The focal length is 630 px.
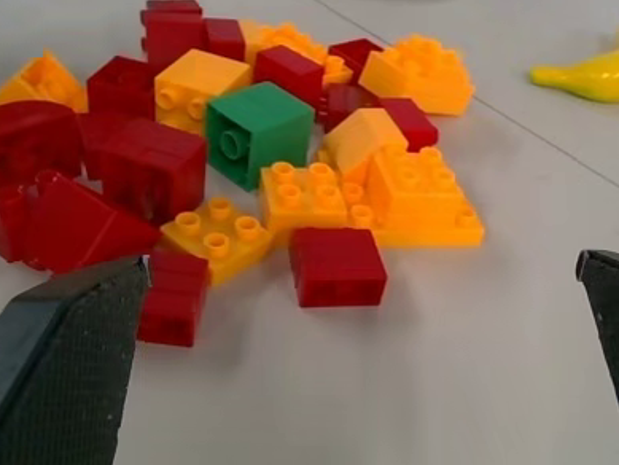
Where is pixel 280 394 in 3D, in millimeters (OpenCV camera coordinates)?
(-9, 52, 203)

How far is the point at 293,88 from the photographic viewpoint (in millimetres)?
316

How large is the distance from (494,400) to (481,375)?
0.011 m

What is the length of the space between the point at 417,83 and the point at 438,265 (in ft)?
0.388

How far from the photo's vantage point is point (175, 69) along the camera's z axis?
0.290 meters

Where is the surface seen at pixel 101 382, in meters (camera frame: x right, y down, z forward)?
(-0.027, 0.020, 0.083)

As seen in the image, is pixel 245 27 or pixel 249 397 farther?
pixel 245 27

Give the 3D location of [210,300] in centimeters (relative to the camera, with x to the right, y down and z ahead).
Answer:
(-3.5, 2.4, 22.9)

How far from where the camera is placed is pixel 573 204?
0.311 metres

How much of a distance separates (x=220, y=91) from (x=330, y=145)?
0.054 meters

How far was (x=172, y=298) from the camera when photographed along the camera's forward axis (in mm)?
206

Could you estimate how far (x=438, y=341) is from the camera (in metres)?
0.228

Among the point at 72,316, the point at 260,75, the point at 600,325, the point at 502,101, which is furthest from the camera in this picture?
the point at 502,101

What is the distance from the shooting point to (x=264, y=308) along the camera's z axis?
9.06 inches

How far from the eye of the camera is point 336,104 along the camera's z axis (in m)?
0.321

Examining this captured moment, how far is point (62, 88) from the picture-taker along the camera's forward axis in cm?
29.2

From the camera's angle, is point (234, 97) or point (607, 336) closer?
point (607, 336)

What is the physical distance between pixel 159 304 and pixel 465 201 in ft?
0.457

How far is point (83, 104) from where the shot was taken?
297 millimetres

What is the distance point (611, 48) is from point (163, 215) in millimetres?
418

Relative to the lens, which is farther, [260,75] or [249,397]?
[260,75]

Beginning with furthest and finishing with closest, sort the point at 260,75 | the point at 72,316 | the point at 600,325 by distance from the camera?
1. the point at 260,75
2. the point at 600,325
3. the point at 72,316

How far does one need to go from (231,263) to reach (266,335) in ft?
0.098
